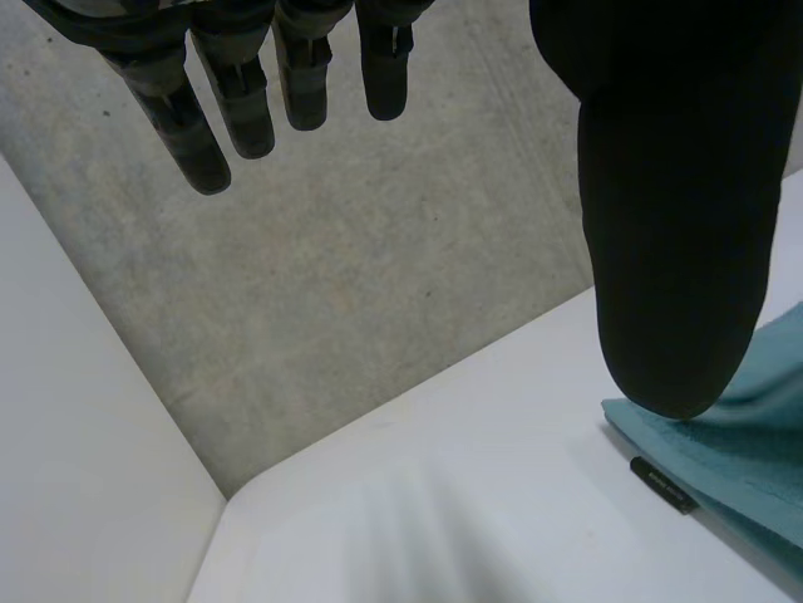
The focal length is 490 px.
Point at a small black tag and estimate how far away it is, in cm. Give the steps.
Position in the image: (661, 485)
Edge pixels: (631, 459), (691, 510)
Size in the image = sqrt((691 - 631)^2 + (510 - 459)^2) = 79 px
True size ≈ 4.8 cm
Depth = focal length * true size / size in the image = 490 * 4.8 / 79 = 29.8 cm
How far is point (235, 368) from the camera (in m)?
0.623
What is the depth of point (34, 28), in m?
0.545
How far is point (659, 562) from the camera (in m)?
0.258
